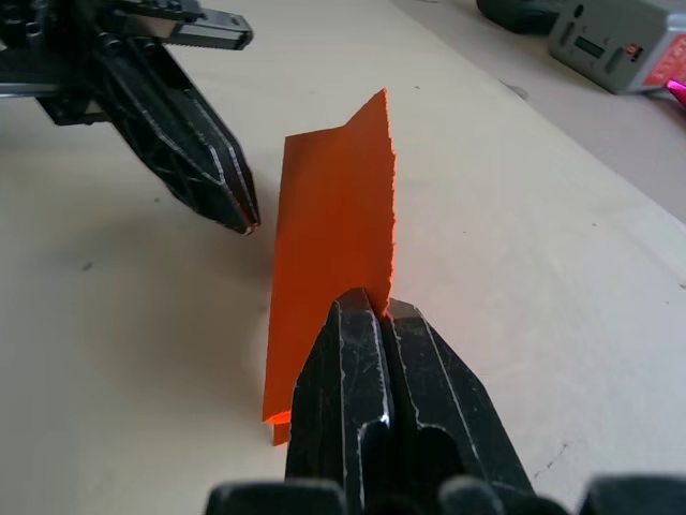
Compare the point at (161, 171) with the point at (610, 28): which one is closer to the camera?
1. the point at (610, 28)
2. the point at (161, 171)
2.
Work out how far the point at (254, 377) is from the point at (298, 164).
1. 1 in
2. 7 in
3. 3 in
3.
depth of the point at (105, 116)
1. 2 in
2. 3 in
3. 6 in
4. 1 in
3.
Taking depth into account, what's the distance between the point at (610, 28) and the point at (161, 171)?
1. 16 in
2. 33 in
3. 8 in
1.
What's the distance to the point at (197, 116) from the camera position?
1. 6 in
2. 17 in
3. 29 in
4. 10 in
1.
